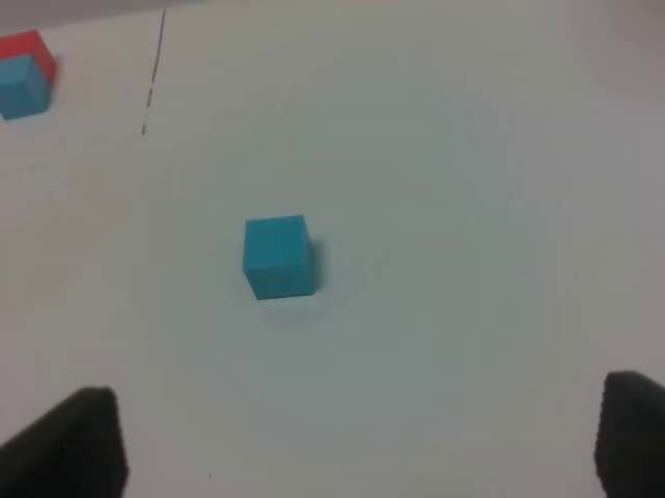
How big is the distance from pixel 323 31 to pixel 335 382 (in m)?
0.38

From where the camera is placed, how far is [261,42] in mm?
624

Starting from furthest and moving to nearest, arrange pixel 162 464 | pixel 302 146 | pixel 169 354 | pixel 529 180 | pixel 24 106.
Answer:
pixel 24 106
pixel 302 146
pixel 529 180
pixel 169 354
pixel 162 464

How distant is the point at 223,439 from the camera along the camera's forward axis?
373 millimetres

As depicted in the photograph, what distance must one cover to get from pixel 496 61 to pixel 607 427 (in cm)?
49.2

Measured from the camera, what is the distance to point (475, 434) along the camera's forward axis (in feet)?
1.16

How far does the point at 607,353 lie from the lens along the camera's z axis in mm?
373

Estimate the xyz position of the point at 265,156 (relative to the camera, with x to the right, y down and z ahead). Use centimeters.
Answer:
(-5.4, -8.1, 52.2)

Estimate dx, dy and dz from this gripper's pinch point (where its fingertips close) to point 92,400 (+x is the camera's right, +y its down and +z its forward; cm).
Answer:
(-4.5, -0.5, -1.1)

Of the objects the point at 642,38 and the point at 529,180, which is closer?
the point at 529,180

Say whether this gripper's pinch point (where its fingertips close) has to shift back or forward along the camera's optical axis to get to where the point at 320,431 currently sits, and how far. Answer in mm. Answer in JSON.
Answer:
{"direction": "forward", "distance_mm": 248}

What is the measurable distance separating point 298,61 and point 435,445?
389 mm

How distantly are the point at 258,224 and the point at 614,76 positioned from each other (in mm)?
326

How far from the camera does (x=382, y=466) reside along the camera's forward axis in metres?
0.35

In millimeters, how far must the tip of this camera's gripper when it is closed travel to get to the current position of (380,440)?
253

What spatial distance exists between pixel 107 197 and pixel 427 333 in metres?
0.29

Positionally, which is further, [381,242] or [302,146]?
[302,146]

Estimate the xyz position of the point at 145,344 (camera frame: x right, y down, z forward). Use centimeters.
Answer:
(-12.4, 6.2, 42.3)

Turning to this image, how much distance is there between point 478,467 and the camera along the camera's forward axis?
0.34 metres

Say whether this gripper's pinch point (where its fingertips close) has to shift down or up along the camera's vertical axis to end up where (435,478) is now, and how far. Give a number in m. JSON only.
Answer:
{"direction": "down", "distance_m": 0.092}

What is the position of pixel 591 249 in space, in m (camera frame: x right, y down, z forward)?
(0.174, -0.002, 0.420)

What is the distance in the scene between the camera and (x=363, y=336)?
0.40 m

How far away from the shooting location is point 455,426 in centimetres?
35.9

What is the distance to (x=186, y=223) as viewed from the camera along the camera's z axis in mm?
487

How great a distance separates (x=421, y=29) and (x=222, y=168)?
0.789 feet

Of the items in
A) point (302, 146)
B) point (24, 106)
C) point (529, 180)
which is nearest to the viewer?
point (529, 180)

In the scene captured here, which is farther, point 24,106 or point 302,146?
point 24,106
